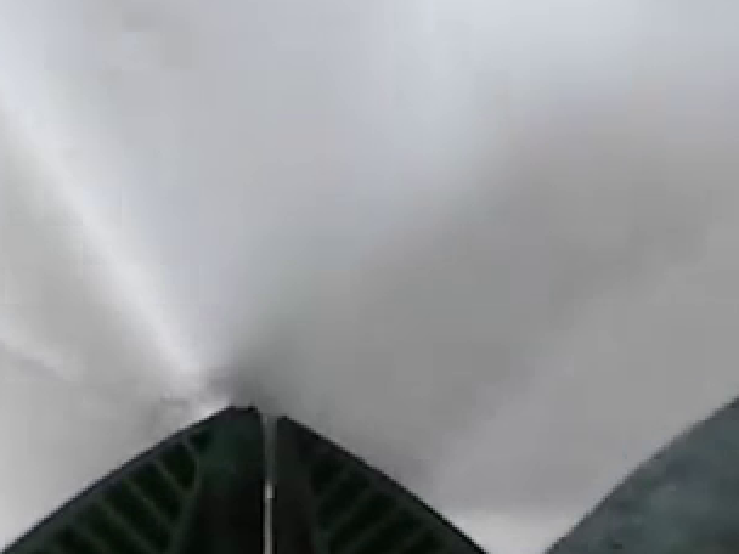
Compute the depth of point 10,462 in camera coordinates. I need it in centimetres.

16.2

What's the depth of point 273,341 in this frame in centimetres?

13.4

Find the distance between point 256,511 and the camera. I need it in centimetres.

12.3

How long would a straight line from point 96,200 to point 273,341 be in centimetres?

2.7

What's the distance from my viewpoint to point 684,76 in centimetres?

10.8

Let me check the distance from point 10,462 to point 256,511. I need it in centimetres.

5.6

how far apart point 684,76 and point 271,370
I need it in centimetres.

6.0

please estimate depth for point 426,129
I need it in centimetres.

11.7

